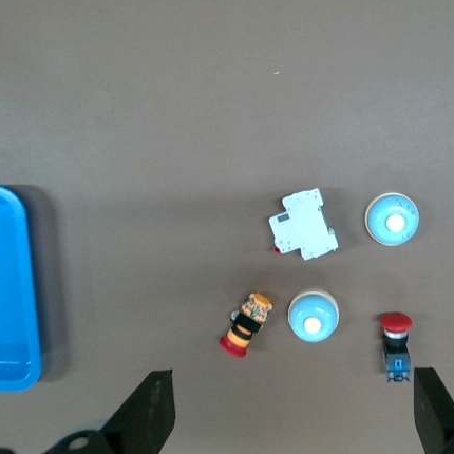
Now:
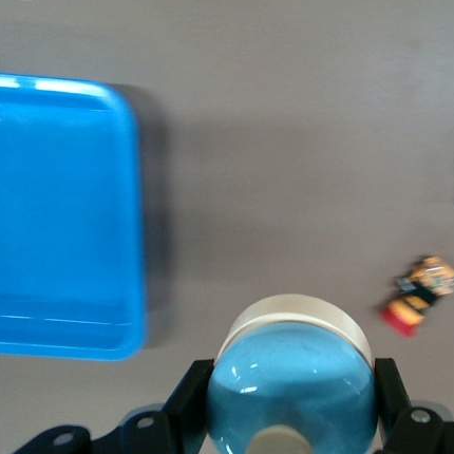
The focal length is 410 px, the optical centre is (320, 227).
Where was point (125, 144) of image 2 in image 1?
[16, 226]
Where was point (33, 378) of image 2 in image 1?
out of view
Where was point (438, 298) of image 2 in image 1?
[260, 325]
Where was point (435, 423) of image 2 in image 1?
on the gripper
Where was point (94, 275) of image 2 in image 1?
[4, 325]
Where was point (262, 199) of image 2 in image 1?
[125, 258]
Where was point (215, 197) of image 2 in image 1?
[91, 260]
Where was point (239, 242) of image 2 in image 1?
[111, 292]
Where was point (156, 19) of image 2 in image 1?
[40, 140]
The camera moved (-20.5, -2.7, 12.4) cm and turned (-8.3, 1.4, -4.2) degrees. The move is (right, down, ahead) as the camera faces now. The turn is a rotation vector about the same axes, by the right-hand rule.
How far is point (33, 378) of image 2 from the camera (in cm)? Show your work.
Match in image 1: out of view, so can't triangulate
Estimated depth: about 44.7 cm
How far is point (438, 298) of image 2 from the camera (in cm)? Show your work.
Match in image 1: (260, 325)
Lens distortion: small
Without the rotation = (260, 325) rotated by (8.3, -1.4, 4.2) degrees = (246, 259)
Shift in x = 246 - 438 = -192 px
Pixels from centre = 246 - 320 = -74 px
Depth = (focal length * move right - pixels from centre * move ahead) / shift = (410 * (-20.5) - (-74) * 12.4) / (-192) = (-8405 - (-917.6)) / (-192) = -7487.4 / (-192) = 39.0 cm
